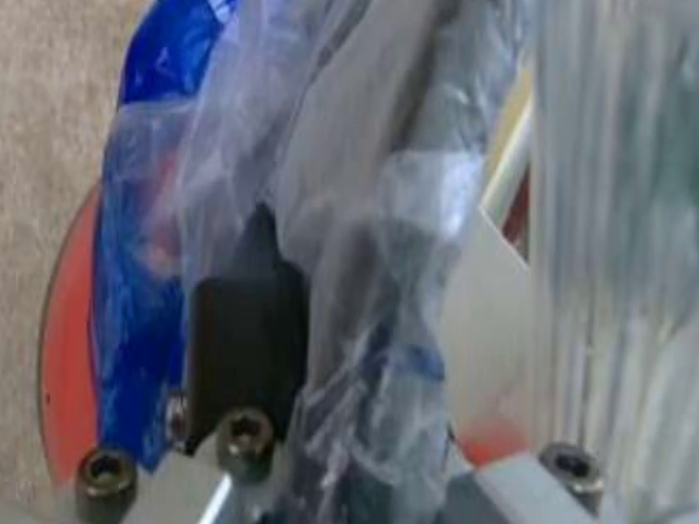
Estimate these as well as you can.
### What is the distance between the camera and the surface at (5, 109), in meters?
0.464 m.

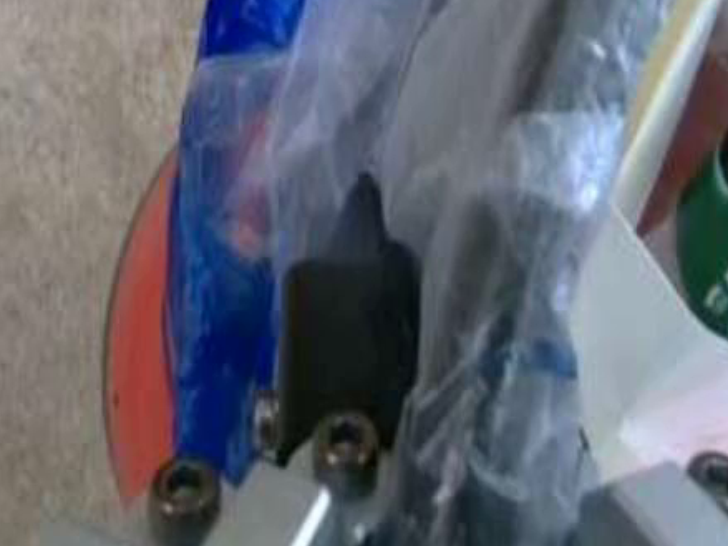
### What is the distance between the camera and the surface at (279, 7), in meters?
0.159 m.

